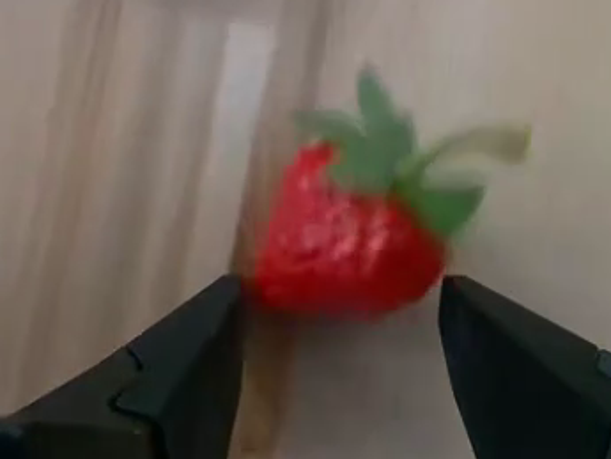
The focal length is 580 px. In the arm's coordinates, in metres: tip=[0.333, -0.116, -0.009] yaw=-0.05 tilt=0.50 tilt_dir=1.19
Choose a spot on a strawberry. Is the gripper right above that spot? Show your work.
Strawberry: at (349, 233)
Going straight down, the gripper lands at: (354, 305)
Offset right in the image ≈ -0.005 m
Offset up in the image ≈ 0.013 m
Image right, in the arm's axes = (cos(yaw), sin(yaw)) = (cos(-0.05), sin(-0.05)) = (0.999, -0.050)
Image up, in the arm's axes = (-sin(yaw), cos(yaw)) = (0.050, 0.999)
Move = offset right * image right + offset up * image up = -0.005 * (0.999, -0.050) + 0.013 * (0.050, 0.999) = (-0.004, 0.013) m
Target = tip + move = (0.333, -0.116) + (-0.004, 0.013) = (0.329, -0.103) m
Distance to move = sqrt((-0.004)^2 + 0.013^2) = 0.014 m
Lined up (within 0.02 m)? 0.014 < 0.02, so yes
